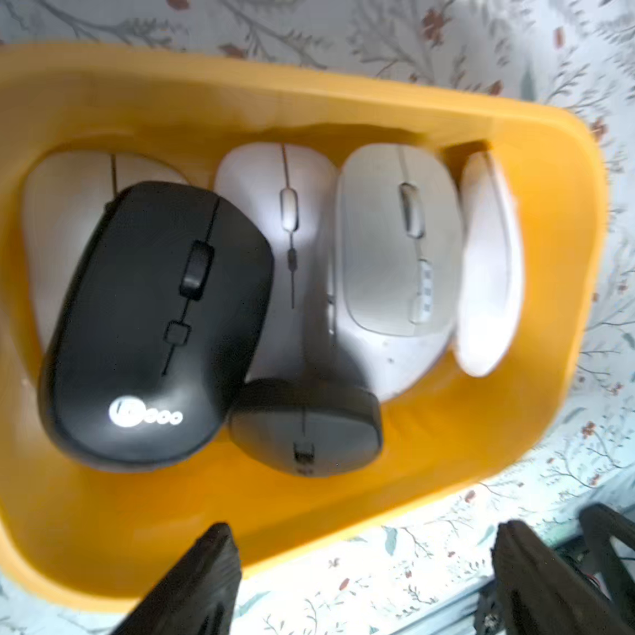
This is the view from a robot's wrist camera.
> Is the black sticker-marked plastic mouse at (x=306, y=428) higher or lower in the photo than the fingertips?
higher
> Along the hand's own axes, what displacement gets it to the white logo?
7.0cm to the left, 1.7cm up, 2.7cm forward
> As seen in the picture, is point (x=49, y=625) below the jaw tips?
yes
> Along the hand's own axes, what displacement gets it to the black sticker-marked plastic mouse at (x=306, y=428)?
1.8cm to the left, 0.8cm up, 3.1cm forward
